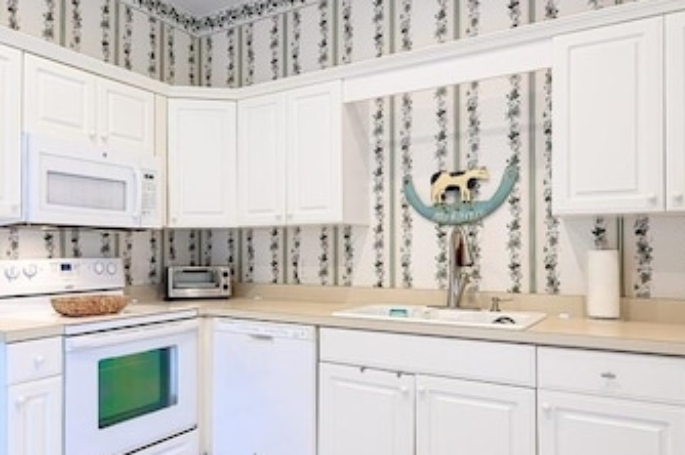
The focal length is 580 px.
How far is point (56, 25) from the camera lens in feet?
9.86

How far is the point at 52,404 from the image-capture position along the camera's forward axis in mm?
2142

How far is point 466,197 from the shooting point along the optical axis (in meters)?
2.97

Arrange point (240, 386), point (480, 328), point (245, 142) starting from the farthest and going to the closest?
point (245, 142) → point (240, 386) → point (480, 328)

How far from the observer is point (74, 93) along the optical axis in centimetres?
270

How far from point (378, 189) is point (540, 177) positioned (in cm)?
84

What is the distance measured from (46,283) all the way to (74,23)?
1468mm

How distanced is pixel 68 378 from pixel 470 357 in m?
1.60

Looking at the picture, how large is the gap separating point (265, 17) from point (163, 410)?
2.49 m

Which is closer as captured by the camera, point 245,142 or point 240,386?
point 240,386

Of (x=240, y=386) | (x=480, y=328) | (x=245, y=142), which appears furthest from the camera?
(x=245, y=142)

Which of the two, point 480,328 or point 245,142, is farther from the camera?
point 245,142

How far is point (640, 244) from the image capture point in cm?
263

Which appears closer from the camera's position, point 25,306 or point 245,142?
point 25,306

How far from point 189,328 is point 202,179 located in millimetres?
913

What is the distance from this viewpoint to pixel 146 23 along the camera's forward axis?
3597 mm

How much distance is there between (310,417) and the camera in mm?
2620

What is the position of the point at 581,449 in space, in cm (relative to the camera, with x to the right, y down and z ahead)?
(83, 79, 210)

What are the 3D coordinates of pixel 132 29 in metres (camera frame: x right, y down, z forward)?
(-1.31, -1.22, 3.49)

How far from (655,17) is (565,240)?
961mm

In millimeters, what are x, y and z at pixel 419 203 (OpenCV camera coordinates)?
(387, -120, 3109)

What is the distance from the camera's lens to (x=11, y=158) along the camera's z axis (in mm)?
2404

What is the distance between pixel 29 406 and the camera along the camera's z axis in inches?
81.1
